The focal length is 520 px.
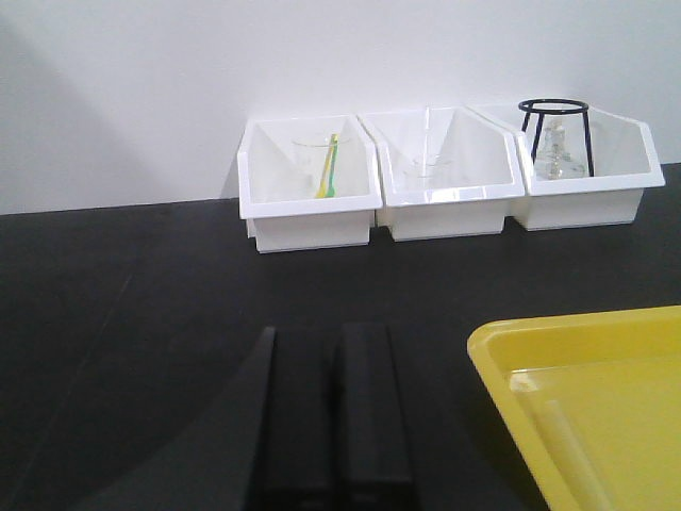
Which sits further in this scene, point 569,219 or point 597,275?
point 569,219

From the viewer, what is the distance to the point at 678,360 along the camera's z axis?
0.392 metres

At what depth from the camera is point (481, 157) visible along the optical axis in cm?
65.9

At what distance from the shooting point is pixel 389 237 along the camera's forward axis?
623 mm

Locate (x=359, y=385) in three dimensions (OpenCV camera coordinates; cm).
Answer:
(0.5, 2.6, 9.0)

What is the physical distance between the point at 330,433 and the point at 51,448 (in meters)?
0.338

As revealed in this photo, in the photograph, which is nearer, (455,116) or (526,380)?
(526,380)

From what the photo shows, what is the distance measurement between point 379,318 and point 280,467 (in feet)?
1.297

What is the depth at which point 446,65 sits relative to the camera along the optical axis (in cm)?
74.3

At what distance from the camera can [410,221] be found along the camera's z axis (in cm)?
59.8

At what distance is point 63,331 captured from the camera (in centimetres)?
47.3

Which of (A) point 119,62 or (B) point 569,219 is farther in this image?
(A) point 119,62

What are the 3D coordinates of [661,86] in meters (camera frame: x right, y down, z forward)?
(0.493, -0.216, 0.785)

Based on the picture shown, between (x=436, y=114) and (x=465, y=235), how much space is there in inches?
8.94

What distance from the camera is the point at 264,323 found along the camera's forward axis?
18.45 inches

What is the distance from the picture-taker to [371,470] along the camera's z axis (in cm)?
7.1

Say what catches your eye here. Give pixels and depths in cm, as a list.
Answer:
- yellow tray [596, 352]: 39.1 cm

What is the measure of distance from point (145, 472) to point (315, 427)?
2.7cm
